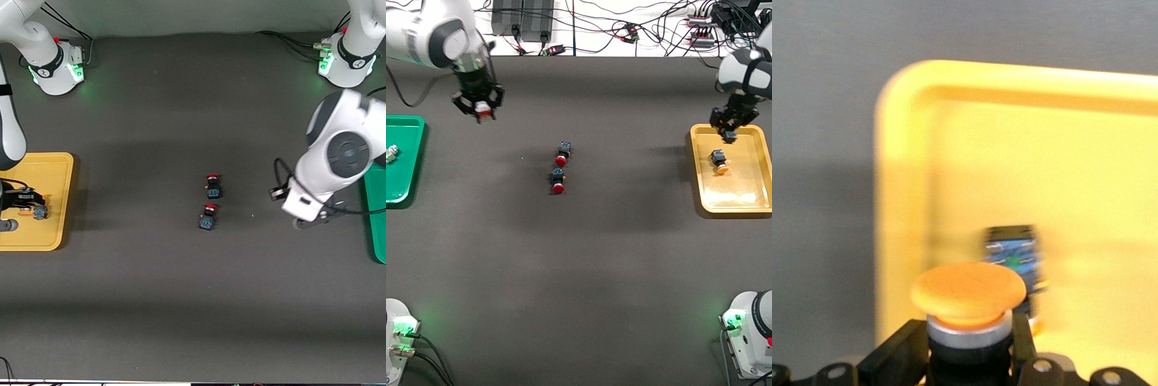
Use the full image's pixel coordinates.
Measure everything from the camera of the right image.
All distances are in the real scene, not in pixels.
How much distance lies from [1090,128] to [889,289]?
0.174m

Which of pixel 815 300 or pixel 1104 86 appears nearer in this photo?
pixel 1104 86

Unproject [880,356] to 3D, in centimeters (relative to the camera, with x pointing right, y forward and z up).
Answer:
(-2.6, 12.3, -5.1)

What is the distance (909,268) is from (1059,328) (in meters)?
0.126

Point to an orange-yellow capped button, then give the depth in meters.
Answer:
(966,295), 0.129 meters

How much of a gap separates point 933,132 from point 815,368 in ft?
0.737

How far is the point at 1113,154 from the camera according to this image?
0.862 feet

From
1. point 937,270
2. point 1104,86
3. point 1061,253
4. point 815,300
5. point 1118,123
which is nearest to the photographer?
point 937,270

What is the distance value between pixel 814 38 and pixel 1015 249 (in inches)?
7.56

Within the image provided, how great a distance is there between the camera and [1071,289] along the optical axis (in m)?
0.289

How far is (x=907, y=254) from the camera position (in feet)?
0.874

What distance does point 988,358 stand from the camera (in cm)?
12.7

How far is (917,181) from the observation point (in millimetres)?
263

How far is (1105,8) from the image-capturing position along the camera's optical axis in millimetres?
242

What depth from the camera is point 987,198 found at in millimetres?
277

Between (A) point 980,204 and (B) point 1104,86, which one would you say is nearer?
(B) point 1104,86

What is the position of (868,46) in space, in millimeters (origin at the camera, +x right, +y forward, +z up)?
(-63, 262, 96)

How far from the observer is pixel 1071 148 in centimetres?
26.4
